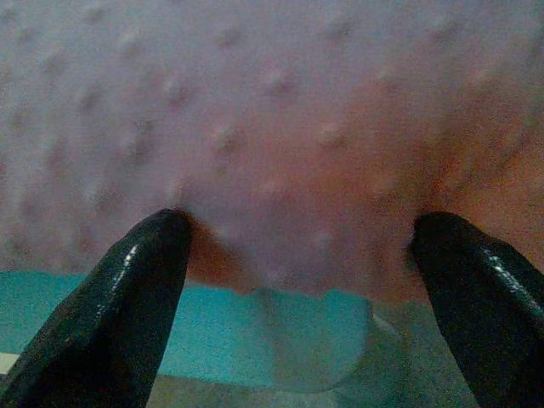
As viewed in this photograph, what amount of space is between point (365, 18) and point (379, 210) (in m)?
0.046

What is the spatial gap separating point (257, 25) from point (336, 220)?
2.08 inches

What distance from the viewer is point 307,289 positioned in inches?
3.92

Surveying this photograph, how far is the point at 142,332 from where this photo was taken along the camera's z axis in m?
0.068

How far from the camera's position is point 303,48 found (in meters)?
0.083

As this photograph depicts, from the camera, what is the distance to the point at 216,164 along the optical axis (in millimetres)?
91

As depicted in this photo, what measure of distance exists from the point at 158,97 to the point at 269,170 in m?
0.036

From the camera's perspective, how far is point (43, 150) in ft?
0.334

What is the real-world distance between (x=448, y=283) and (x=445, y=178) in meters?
0.027

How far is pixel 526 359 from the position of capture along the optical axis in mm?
63

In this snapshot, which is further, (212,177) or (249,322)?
(249,322)

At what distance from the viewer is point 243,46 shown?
0.087 metres

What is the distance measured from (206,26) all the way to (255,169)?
0.039 m

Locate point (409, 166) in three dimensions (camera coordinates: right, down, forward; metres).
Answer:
(0.034, -0.009, 0.086)

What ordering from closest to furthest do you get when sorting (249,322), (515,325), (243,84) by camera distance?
(515,325) → (243,84) → (249,322)

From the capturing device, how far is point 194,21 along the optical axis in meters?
0.090

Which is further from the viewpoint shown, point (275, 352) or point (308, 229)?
point (275, 352)

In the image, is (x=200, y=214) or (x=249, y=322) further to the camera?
(x=249, y=322)

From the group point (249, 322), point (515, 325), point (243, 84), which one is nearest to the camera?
point (515, 325)

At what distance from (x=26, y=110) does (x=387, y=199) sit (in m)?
0.105

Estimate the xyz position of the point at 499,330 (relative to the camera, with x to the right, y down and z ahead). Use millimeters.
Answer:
(44, 25, 67)

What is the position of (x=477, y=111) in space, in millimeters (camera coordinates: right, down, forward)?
(50, -22, 84)

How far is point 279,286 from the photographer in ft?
0.330
